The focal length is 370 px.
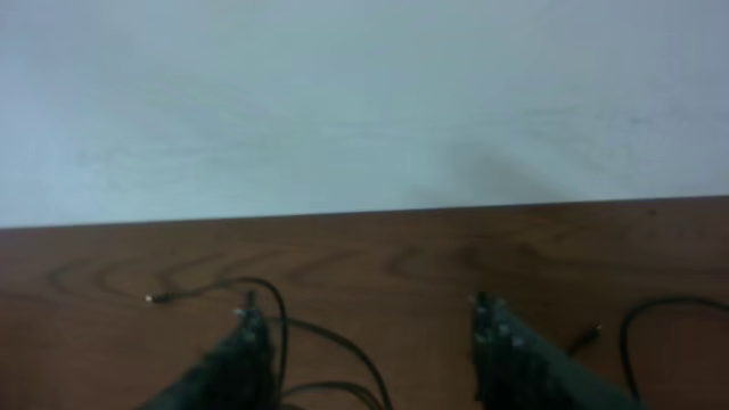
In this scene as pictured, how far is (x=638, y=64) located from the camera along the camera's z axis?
353mm

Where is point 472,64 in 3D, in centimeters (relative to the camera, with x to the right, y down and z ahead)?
(11.0, -13.8, 36.5)

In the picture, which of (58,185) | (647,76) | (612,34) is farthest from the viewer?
(58,185)

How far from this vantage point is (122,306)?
0.51 m

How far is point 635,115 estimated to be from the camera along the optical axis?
39.4 cm

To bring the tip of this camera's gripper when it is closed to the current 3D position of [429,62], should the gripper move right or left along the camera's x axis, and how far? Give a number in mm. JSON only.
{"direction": "right", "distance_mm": 68}

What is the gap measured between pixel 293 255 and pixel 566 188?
378 mm

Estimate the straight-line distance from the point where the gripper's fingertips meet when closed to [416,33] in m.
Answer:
0.32

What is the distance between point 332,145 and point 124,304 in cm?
36.6

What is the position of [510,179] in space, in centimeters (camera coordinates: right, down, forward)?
(19.4, -3.1, 47.7)

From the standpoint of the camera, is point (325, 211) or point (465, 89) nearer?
point (465, 89)

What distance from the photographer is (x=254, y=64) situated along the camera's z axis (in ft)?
1.25

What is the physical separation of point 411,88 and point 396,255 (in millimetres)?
216

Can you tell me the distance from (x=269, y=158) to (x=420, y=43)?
23.8 centimetres

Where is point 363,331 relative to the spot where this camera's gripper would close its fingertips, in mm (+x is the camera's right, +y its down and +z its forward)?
(3, 115, 334)

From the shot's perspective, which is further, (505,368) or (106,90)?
(106,90)

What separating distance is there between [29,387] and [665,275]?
0.77m

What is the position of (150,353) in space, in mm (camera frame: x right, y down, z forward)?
(-261, 187, 455)

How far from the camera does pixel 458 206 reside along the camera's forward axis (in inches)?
20.63

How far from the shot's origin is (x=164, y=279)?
1.726 ft

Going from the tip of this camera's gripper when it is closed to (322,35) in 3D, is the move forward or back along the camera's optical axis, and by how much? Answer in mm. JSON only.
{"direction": "forward", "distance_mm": 258}

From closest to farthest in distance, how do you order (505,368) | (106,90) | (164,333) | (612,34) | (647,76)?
(505,368), (612,34), (647,76), (106,90), (164,333)

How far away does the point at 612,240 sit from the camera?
45.6cm

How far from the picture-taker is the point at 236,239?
554 millimetres

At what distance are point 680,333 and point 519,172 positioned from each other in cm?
23.3

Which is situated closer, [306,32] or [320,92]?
[306,32]

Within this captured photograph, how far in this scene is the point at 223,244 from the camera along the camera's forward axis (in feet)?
1.81
